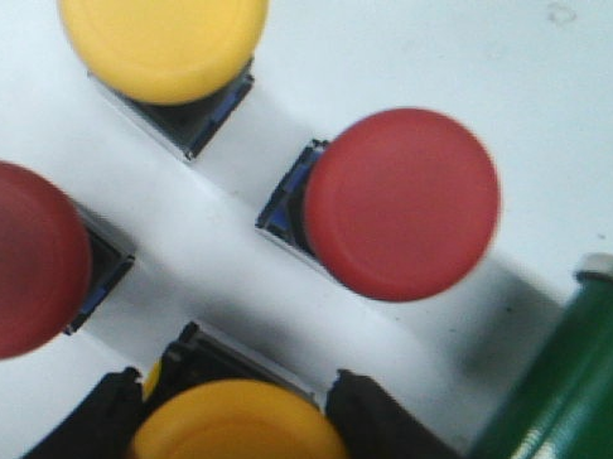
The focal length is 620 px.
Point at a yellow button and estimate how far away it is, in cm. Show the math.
Location: (163, 51)
Endpoints: (77, 52), (251, 52)
Size in pixels = 251 - 77 = 174 px
Actual size ~ 3.3 cm
Depth = focal length * actual size / size in pixels = 620 * 3.3 / 174 = 11.8 cm
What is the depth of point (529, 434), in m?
0.137
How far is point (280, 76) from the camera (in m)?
0.194
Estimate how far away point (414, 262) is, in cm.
12.4
